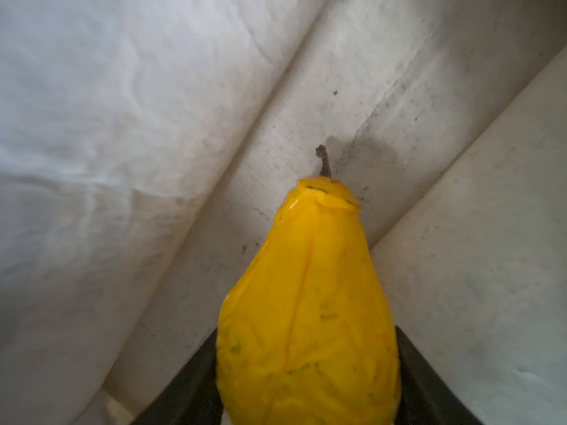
Query: Could you estimate how far point (216, 411) is from the camera? Use centimetres.
Result: 8.1 cm
Query: Taking 23 cm as the threshold, is point (437, 128) beyond it from the camera?
Result: no
Query: Camera-to-point (443, 325) range? Use centimetres.
Result: 10.0 cm
Query: How far back from the lens is point (447, 68)? Use centimetres.
Result: 9.8 cm
Query: Can you tell how far point (158, 182) is from the camera? Use centimetres.
Result: 8.4 cm
Query: Not the pixel distance, the real one: how far is point (216, 411) from point (447, 68)? Use centimetres.
Result: 15.2 cm
Query: how far away is point (71, 262) from the camera in this shot
Use centimetres.
Result: 8.2 cm
Query: What's the 3D distance point (443, 325) to point (71, 262)? Use centimetres.
Result: 14.0 cm
